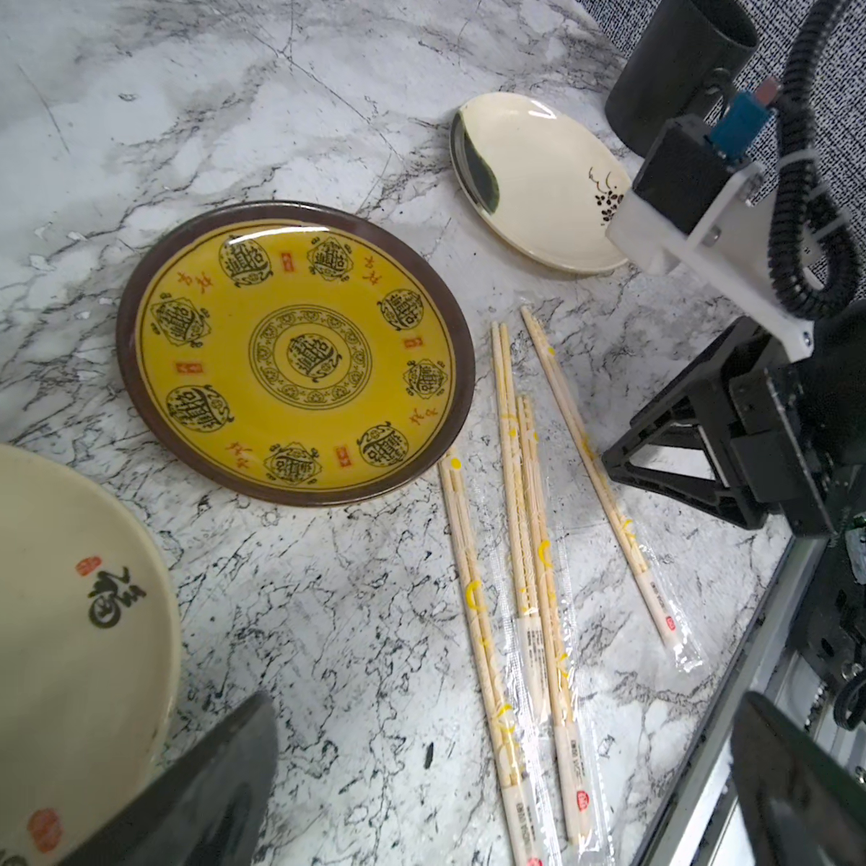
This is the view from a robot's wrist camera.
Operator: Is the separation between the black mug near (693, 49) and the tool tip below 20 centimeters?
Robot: no
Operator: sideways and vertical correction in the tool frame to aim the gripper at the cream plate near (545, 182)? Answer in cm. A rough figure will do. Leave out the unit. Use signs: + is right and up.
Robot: (4, 9)
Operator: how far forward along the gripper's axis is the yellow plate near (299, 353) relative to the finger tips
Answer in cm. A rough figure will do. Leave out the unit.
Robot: 15
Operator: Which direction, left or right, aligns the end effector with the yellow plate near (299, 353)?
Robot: left
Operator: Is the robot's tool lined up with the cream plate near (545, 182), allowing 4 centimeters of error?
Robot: no
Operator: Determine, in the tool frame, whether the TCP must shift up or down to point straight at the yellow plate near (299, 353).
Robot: up
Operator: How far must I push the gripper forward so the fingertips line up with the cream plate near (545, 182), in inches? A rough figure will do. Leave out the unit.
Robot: 13
